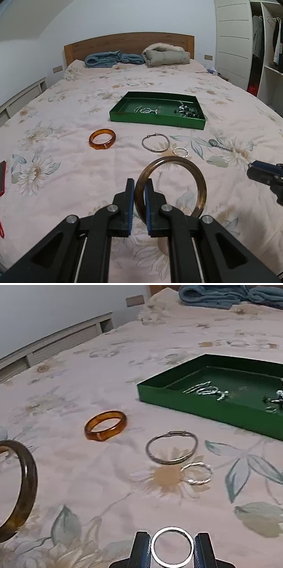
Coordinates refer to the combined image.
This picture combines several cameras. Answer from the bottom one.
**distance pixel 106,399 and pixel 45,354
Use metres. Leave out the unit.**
1.408

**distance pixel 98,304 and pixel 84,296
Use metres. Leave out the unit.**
0.179

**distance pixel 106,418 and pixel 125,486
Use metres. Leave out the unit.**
0.202

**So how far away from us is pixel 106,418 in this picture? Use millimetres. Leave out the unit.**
481

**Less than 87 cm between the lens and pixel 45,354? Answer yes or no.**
no

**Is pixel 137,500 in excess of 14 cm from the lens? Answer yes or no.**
yes

